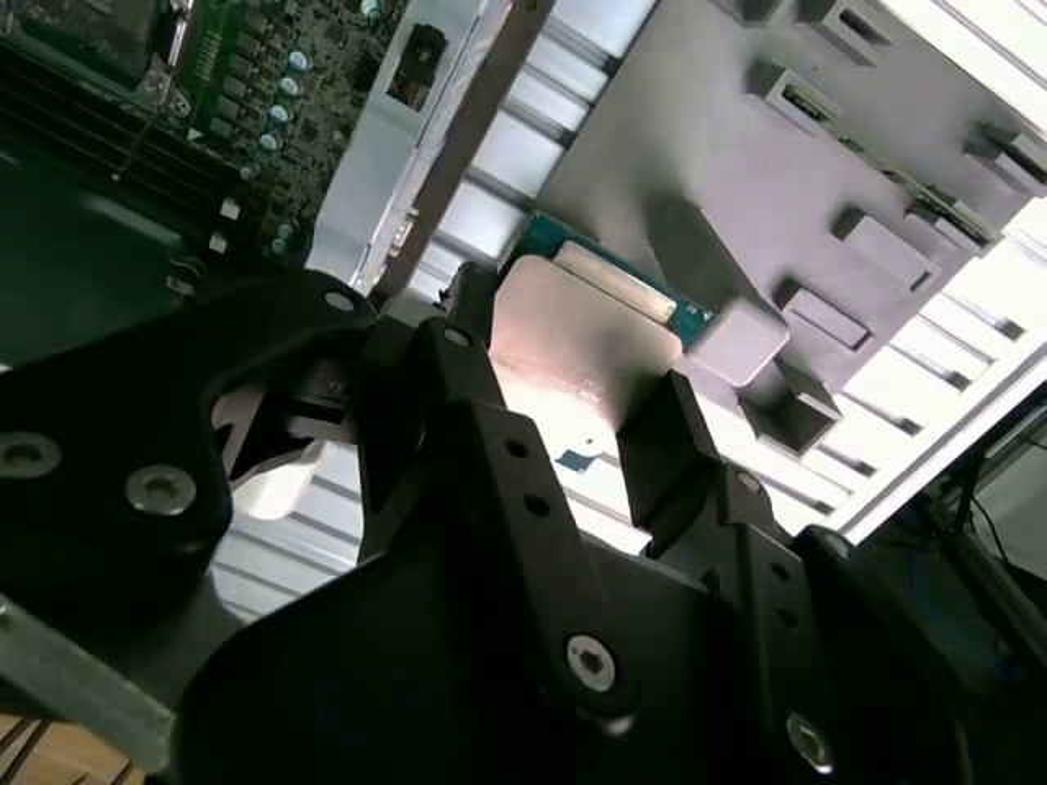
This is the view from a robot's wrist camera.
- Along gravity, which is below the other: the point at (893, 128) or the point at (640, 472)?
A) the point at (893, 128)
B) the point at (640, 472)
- A
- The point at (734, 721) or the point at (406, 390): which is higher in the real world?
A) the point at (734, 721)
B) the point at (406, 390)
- A
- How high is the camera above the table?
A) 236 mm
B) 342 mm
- B
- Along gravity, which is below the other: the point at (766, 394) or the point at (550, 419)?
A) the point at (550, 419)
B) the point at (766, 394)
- B
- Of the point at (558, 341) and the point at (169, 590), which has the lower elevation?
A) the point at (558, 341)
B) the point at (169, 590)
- A
